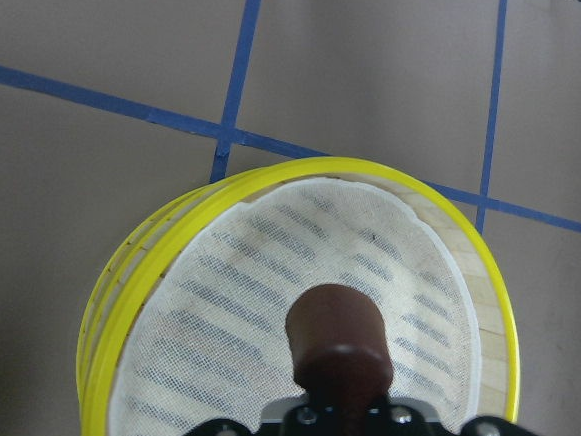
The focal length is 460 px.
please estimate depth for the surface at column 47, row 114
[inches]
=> 10.6
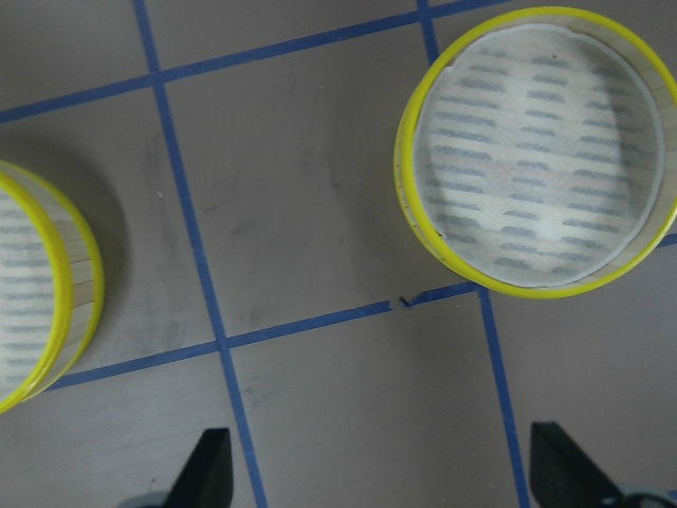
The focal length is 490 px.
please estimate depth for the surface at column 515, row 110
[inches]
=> 16.2
